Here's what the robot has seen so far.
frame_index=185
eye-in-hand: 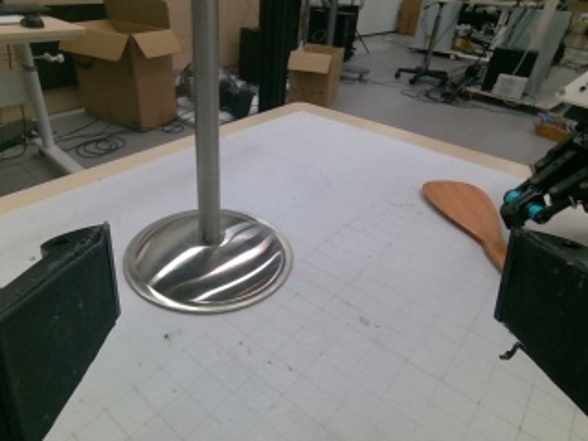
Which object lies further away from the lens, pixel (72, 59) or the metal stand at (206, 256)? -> pixel (72, 59)
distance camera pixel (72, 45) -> 1992 mm
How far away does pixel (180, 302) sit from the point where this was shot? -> 296 mm
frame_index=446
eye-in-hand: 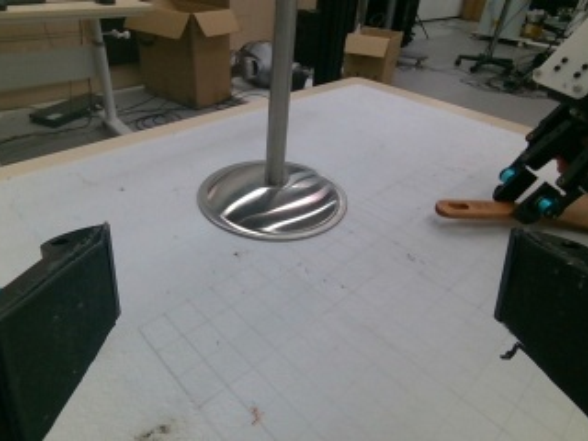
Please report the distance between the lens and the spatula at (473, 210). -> 385 mm
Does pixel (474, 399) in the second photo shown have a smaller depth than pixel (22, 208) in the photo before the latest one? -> yes
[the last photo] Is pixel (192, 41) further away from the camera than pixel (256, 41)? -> no
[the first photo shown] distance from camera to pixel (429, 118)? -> 2813 mm
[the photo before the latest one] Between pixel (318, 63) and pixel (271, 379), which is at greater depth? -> pixel (318, 63)
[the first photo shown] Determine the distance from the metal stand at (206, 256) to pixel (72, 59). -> 2364 mm
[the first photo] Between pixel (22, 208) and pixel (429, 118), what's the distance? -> 2796 mm
